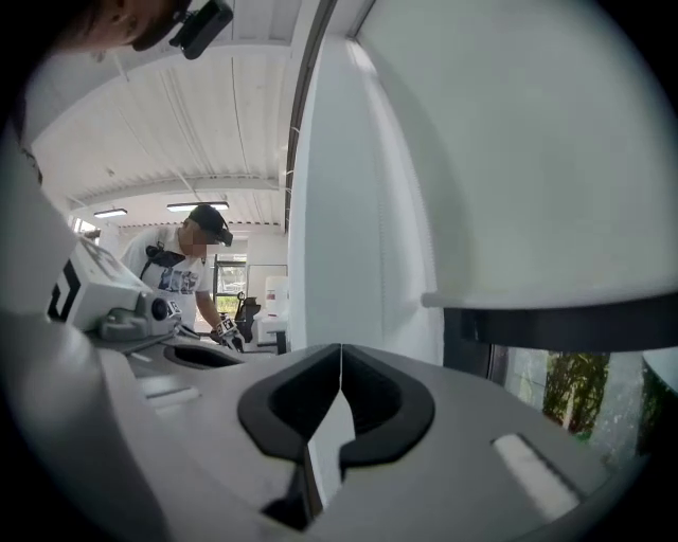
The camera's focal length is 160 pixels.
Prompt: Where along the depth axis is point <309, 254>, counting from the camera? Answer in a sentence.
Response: Point <309, 254> sits 180 millimeters from the camera.

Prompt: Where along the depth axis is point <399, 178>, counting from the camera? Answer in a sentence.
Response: Point <399, 178> sits 255 millimeters from the camera.

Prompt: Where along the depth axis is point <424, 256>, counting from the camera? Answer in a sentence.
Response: Point <424, 256> sits 237 millimeters from the camera.

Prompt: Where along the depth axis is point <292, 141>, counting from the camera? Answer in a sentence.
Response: Point <292, 141> sits 1484 millimeters from the camera.

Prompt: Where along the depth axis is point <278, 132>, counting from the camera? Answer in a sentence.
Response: Point <278, 132> sits 1306 millimeters from the camera.

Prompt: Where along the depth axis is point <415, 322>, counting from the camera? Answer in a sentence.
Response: Point <415, 322> sits 219 millimeters from the camera.

